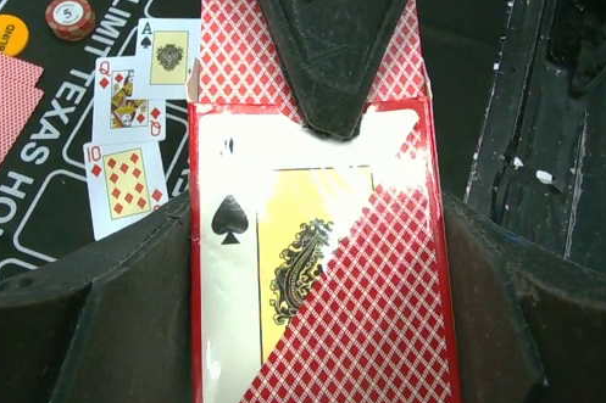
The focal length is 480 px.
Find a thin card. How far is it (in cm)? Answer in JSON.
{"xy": [124, 116], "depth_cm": 42.9}
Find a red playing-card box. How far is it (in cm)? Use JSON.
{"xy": [371, 353], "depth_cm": 5.1}
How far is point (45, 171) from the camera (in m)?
0.404
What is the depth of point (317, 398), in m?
0.108
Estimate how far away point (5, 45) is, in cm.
43.7
